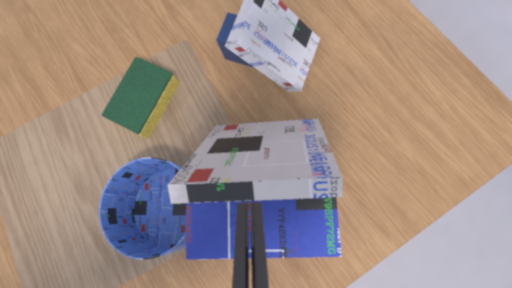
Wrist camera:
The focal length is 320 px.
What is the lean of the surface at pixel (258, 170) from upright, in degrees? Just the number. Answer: 30
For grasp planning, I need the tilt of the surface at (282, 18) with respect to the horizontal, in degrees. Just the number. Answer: 48
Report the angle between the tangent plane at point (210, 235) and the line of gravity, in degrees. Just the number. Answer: 90
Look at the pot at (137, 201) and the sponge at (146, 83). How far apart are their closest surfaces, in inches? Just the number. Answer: 1.9
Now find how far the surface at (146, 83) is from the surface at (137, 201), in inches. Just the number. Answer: 6.3
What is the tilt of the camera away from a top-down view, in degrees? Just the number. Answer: 14
